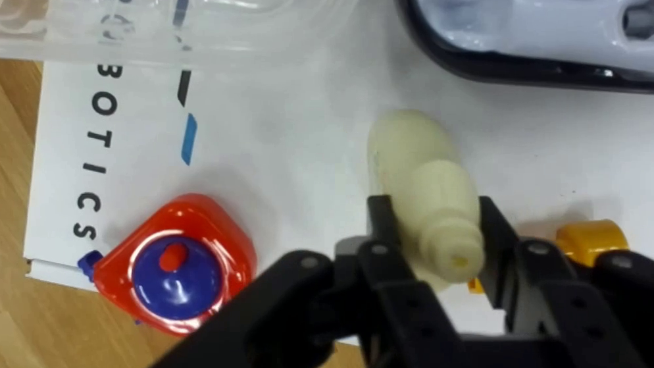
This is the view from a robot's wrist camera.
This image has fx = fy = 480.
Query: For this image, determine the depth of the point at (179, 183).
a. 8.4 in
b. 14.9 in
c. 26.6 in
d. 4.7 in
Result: a
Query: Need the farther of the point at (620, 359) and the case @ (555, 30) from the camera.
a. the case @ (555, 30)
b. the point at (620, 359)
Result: a
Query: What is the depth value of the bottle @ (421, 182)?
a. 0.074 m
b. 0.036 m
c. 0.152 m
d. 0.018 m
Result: c
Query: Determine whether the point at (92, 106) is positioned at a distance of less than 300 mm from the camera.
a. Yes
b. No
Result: a
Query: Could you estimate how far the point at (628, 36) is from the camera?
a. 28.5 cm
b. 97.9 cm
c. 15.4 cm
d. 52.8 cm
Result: c
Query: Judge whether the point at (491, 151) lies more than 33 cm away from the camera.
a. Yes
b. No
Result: b
